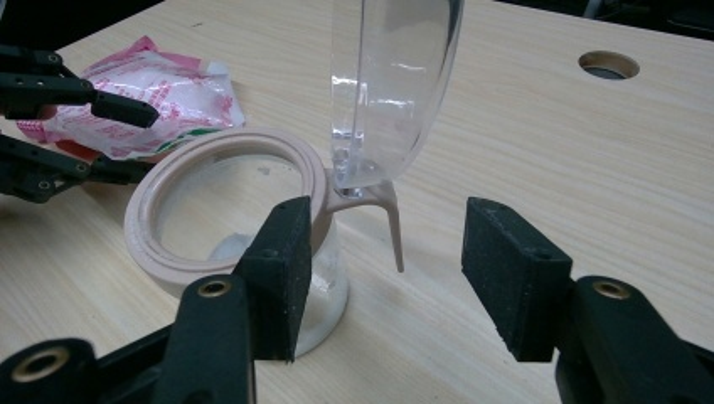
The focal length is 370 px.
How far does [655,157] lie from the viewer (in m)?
0.261

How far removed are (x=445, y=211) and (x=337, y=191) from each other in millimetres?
125

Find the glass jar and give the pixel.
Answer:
(143, 228)

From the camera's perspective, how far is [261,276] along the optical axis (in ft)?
0.233

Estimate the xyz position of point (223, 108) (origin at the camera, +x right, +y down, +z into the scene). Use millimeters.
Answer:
(-114, -80, 313)

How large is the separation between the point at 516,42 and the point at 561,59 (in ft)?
0.161

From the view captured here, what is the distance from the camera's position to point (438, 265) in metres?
0.220

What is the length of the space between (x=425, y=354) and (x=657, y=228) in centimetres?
16.7

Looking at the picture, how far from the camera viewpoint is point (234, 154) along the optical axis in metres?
0.168

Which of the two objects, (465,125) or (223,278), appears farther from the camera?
(465,125)

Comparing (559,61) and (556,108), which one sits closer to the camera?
(556,108)

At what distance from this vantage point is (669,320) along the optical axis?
0.189 meters

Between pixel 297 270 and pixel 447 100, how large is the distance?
0.914ft

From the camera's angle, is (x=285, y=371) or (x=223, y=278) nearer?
(x=223, y=278)

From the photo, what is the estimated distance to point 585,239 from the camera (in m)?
0.223

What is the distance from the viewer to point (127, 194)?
0.278m

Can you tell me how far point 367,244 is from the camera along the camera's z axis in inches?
9.17

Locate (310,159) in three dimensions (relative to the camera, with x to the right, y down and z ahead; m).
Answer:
(-0.019, -0.018, 0.152)
